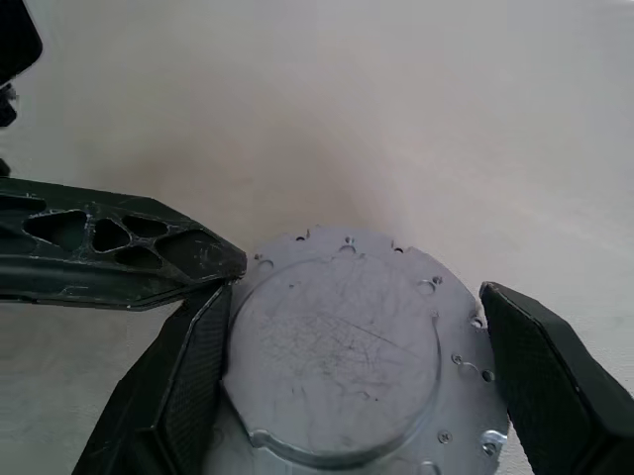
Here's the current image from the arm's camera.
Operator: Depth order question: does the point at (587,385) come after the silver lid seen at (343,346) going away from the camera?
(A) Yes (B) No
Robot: (B)
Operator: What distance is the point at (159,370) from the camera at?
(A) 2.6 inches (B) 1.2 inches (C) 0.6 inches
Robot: (A)
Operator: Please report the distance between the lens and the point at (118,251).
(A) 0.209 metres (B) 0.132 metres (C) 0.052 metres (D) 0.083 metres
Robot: (D)
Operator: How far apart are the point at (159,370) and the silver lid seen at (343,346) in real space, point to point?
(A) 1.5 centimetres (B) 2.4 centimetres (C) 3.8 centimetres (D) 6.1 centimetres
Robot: (C)
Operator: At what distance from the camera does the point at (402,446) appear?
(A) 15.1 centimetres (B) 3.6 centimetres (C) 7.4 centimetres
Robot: (C)
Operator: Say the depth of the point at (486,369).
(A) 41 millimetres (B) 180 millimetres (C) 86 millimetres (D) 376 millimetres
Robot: (C)
